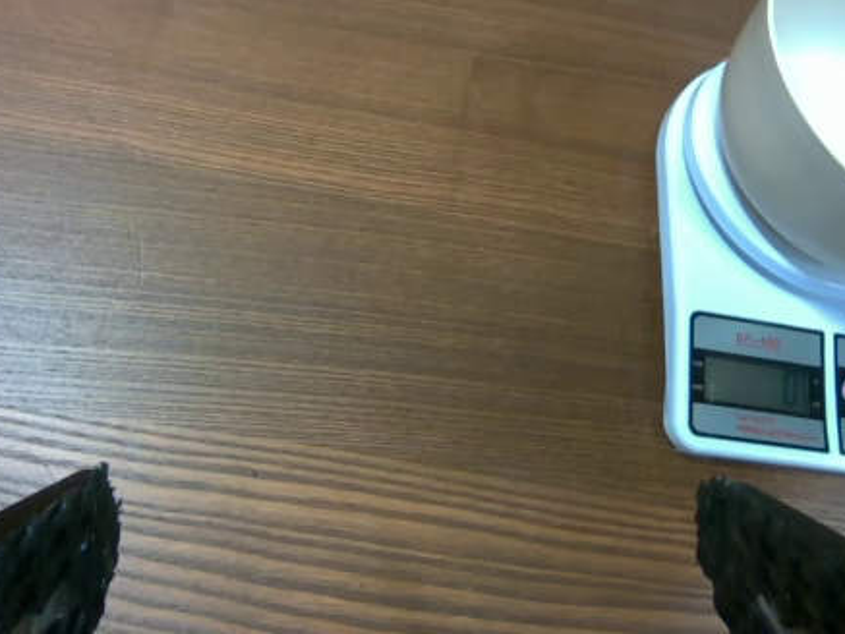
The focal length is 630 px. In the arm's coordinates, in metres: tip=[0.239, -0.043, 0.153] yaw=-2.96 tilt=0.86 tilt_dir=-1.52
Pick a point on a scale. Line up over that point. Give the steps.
Scale: at (818, 374)
Spot straight below the gripper: (359, 533)
Offset right in the picture ≈ 0.205 m
Offset up in the picture ≈ 0.068 m
Picture right, in the arm's axes = (cos(yaw), sin(yaw)) = (cos(-2.96), sin(-2.96)) = (-0.984, -0.181)
Picture up, in the arm's axes = (-sin(yaw), cos(yaw)) = (0.181, -0.984)
Move = offset right × picture right + offset up × picture up = 0.205 × (-0.984, -0.181) + 0.068 × (0.181, -0.984) = (-0.189, -0.104) m
Goal = tip + move = (0.239, -0.043) + (-0.189, -0.104) = (0.050, -0.147) m
Distance to move = √((-0.189)² + (-0.104)²) = 0.216 m
Already lined up (within 0.02 m)? 0.216 ≥ 0.02, so no
